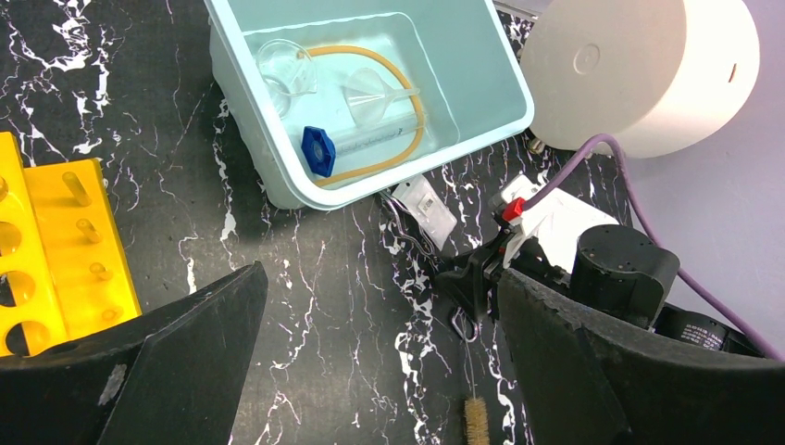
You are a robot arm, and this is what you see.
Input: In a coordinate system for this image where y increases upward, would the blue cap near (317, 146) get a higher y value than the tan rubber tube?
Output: No
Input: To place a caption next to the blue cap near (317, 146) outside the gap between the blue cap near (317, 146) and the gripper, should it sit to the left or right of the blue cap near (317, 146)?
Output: Left
